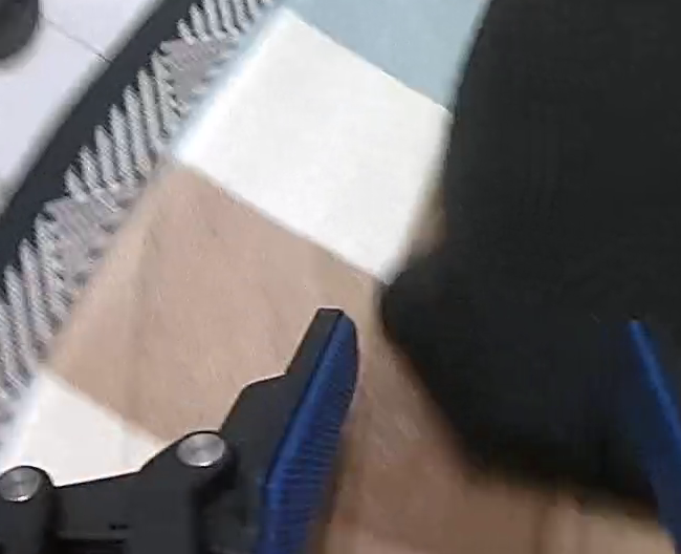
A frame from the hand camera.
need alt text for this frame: Wrist-camera view of a gripper with blue-lined jaws over a black fabric item on a brown, white and pale blue checked cloth.
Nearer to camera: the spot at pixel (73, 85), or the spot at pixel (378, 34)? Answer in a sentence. Between the spot at pixel (73, 85) and the spot at pixel (378, 34), the lens is nearest to the spot at pixel (378, 34).
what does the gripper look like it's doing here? It seems to be moving in to pick up or handle a black fabric item lying on a checked surface.
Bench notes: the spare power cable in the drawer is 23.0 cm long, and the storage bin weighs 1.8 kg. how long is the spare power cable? 23.0 cm
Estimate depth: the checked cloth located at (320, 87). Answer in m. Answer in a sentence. The depth at the checked cloth located at (320, 87) is 0.185 m.
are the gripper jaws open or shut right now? The jaws are open, with a wide gap between them.
